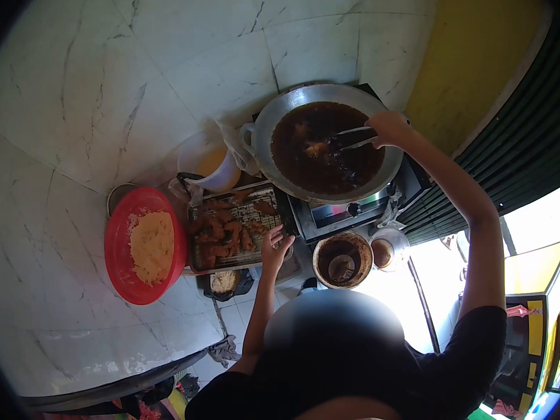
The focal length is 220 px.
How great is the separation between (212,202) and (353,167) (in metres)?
0.508

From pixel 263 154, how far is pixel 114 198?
0.749 meters

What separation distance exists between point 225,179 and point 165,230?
1.213 feet

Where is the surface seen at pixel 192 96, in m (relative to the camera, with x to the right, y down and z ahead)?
(-0.275, -0.348, 0.561)

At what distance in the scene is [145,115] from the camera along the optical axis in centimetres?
53.6

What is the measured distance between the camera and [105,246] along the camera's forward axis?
2.255ft

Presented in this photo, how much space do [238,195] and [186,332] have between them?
0.874m

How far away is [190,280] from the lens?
4.218ft

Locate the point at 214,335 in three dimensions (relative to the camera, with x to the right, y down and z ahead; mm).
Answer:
(-446, 836, 1209)

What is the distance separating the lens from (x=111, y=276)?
643 mm

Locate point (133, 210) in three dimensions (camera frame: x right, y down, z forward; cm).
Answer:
(-63.9, 0.7, 77.8)

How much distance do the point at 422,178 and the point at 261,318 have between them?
0.561 m

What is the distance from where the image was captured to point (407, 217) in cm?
105.2

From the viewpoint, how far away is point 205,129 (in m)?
0.707

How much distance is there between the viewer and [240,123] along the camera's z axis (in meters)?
0.731

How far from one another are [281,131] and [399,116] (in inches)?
15.00

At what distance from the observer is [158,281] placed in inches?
29.16

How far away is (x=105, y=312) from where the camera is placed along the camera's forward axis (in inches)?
21.63
